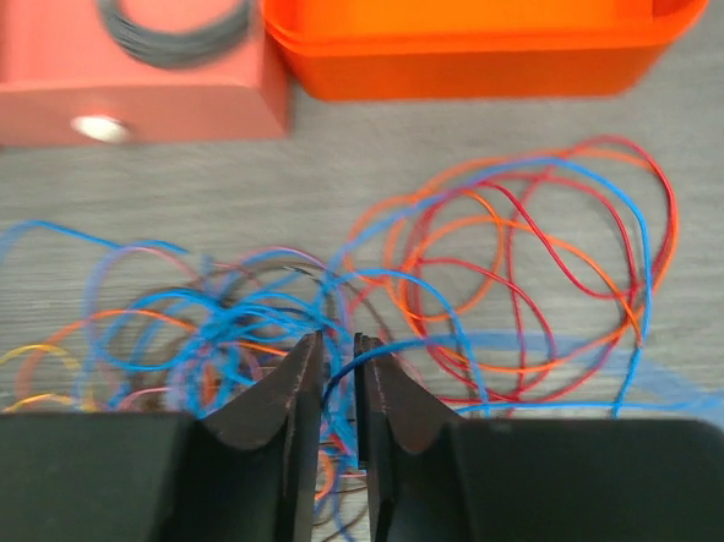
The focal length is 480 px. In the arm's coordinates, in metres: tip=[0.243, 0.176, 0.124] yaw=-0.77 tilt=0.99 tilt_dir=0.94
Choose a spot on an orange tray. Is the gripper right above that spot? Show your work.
Orange tray: at (352, 49)
Where the gripper would land: (384, 346)
Gap right in the picture ≈ -0.006 m
Gap up in the picture ≈ 0.130 m
Picture right, in the arm's axes = (cos(yaw), sin(yaw)) = (cos(-0.77), sin(-0.77)) = (0.718, -0.696)
Picture up, in the arm's axes = (-sin(yaw), cos(yaw)) = (0.696, 0.718)
Move = gap right * picture right + gap up * picture up = -0.006 * (0.718, -0.696) + 0.130 * (0.696, 0.718) = (0.086, 0.098) m
Goal = tip + move = (0.243, 0.176) + (0.086, 0.098) = (0.329, 0.274) m
Distance to move = sqrt(0.086^2 + 0.098^2) = 0.130 m
Lined up (within 0.02 m)? 0.130 >= 0.02, so no
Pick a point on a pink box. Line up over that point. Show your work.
Pink box: at (38, 64)
Where the gripper would land: (384, 346)
Gap right in the picture ≈ -0.212 m
Gap up in the picture ≈ 0.171 m
Picture right, in the arm's axes = (cos(yaw), sin(yaw)) = (cos(-0.77), sin(-0.77)) = (0.718, -0.696)
Picture up, in the arm's axes = (-sin(yaw), cos(yaw)) = (0.696, 0.718)
Move = gap right * picture right + gap up * picture up = -0.212 * (0.718, -0.696) + 0.171 * (0.696, 0.718) = (-0.033, 0.270) m
Goal = tip + move = (0.243, 0.176) + (-0.033, 0.270) = (0.210, 0.446) m
Distance to move = sqrt((-0.033)^2 + 0.270^2) = 0.272 m
Already lined up (within 0.02 m)? 0.272 >= 0.02, so no
